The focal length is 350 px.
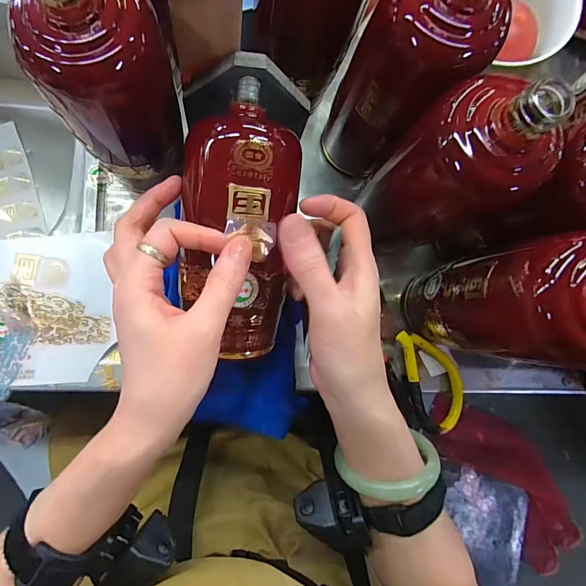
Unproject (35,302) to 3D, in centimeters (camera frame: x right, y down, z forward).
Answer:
(-23.8, 0.8, 29.6)

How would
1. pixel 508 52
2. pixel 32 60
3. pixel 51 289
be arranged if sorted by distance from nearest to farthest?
pixel 32 60, pixel 51 289, pixel 508 52

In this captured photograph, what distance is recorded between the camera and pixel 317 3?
25.1cm

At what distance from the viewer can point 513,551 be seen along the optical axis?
1.182 m

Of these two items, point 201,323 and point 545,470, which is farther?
point 545,470

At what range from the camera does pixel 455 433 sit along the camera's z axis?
117.3 cm

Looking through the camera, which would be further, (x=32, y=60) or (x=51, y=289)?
(x=51, y=289)

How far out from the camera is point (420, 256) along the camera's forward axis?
1.275 ft

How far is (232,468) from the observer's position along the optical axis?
1.448 ft

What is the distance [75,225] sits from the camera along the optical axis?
315 millimetres

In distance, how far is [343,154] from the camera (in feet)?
1.165

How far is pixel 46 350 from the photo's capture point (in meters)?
0.298

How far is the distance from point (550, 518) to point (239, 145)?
151.0 centimetres

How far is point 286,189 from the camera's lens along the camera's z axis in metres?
0.241

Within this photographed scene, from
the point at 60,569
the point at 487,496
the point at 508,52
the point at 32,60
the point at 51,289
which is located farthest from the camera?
the point at 487,496

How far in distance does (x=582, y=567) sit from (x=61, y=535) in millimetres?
1862

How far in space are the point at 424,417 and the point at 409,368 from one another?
0.152ft

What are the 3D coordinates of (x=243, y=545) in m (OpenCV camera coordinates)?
(-0.051, 0.250, 0.344)

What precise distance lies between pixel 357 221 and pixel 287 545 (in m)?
0.328

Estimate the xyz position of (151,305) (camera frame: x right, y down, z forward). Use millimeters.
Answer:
(-81, 7, 189)

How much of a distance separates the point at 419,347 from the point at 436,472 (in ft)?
0.402

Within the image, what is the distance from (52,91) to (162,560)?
30.3 centimetres

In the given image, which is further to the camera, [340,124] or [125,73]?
[340,124]
